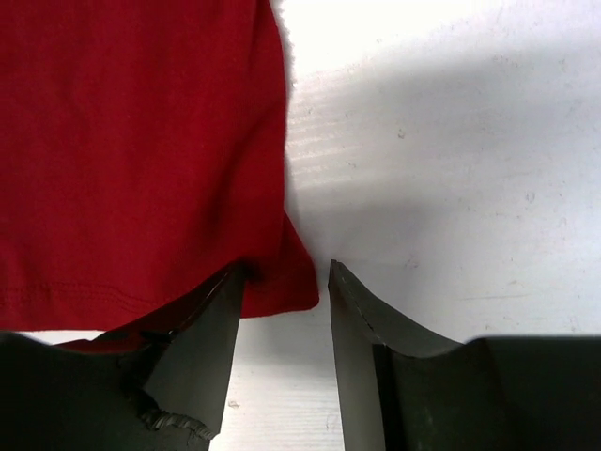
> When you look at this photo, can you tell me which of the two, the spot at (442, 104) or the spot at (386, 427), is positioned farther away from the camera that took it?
spot at (442, 104)
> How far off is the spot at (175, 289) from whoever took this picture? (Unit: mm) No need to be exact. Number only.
158
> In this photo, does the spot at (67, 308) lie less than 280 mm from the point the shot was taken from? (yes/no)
yes
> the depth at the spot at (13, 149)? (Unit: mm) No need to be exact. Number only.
142
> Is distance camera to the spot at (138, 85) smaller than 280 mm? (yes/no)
yes
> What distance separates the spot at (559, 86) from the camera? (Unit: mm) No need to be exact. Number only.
110
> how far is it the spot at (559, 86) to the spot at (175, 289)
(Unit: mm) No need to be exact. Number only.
157
